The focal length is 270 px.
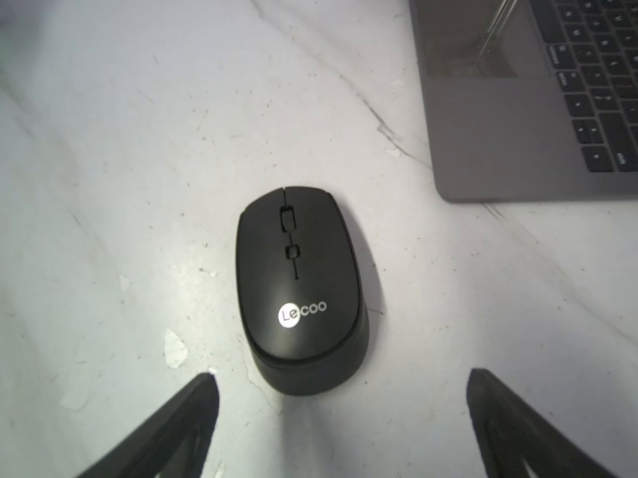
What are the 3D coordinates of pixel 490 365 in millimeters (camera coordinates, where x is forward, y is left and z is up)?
(133, -89, -60)

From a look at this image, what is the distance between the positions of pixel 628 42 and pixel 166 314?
354mm

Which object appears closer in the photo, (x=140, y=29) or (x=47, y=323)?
(x=47, y=323)

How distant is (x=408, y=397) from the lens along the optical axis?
13.2 centimetres

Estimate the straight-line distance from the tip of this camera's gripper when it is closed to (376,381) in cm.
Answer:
4.8

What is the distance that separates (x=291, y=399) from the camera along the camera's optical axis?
0.443 ft

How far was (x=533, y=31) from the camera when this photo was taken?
184 millimetres

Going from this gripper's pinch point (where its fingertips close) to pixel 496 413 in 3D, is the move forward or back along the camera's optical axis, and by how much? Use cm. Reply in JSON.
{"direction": "back", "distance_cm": 2.0}

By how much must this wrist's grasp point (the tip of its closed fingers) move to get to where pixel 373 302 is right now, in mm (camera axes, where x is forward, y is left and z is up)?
(49, -22, 17)

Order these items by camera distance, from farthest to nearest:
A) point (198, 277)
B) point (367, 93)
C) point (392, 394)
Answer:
1. point (367, 93)
2. point (198, 277)
3. point (392, 394)

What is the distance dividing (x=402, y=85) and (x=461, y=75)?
40 mm

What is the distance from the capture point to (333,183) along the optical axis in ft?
0.549

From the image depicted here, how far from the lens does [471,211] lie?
156mm

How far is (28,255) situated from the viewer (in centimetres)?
16.4

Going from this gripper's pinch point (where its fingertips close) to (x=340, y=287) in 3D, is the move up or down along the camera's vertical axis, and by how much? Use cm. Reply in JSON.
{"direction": "up", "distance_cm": 2.9}

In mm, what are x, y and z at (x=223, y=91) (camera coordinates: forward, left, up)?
(192, 66, 97)

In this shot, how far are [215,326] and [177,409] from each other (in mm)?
69

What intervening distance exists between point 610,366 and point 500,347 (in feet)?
0.185

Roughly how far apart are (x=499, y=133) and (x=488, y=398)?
0.150 meters

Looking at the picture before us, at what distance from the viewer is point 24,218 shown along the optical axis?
0.171 m

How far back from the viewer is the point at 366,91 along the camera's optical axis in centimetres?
18.7

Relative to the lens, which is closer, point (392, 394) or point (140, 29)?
point (392, 394)

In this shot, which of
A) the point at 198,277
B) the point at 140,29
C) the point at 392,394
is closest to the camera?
the point at 392,394

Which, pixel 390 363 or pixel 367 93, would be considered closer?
pixel 390 363

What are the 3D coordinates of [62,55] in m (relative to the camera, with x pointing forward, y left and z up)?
(0.209, 0.187, 0.126)

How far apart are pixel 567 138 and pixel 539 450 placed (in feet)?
0.588

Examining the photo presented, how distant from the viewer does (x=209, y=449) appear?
0.131 m
